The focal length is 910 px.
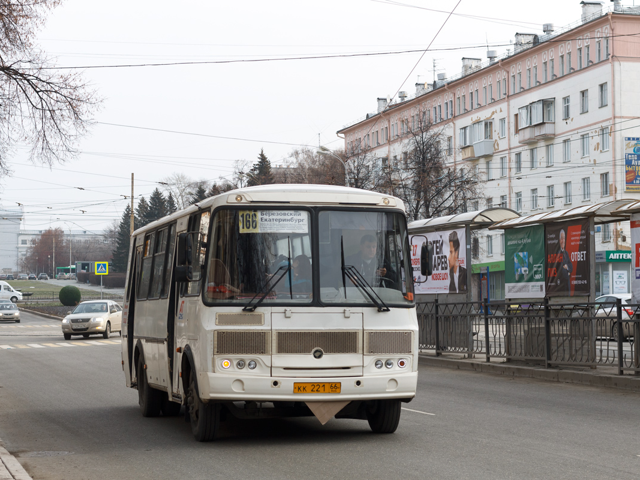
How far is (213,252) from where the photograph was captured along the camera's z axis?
9710 millimetres

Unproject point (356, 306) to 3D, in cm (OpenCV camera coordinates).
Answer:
(38, 70, 952)

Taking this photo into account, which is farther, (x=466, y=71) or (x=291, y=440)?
(x=466, y=71)

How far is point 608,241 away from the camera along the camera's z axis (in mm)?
55371

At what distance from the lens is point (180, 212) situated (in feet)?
37.1

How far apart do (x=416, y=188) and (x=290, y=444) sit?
3203cm

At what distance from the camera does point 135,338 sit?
13.3 metres

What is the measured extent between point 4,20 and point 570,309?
37.7ft

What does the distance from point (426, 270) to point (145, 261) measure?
179 inches

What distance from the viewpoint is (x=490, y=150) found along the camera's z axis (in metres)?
68.1

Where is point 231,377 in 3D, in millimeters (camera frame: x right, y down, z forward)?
(-896, 1392, 9247)

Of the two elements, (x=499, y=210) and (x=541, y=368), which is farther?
(x=499, y=210)

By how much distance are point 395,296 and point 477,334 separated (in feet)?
38.5

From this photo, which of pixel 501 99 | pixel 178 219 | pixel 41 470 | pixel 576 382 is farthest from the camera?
pixel 501 99

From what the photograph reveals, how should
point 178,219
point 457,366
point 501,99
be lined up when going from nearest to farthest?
point 178,219
point 457,366
point 501,99

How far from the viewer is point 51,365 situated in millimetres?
23555

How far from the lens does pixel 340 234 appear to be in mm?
9765

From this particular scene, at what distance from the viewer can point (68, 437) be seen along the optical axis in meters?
10.8

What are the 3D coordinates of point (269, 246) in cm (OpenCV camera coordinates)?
(-54, 7, 962)

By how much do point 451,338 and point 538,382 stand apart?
5273mm

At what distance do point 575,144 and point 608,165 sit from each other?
13.1 feet

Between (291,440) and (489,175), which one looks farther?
(489,175)

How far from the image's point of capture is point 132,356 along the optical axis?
534 inches
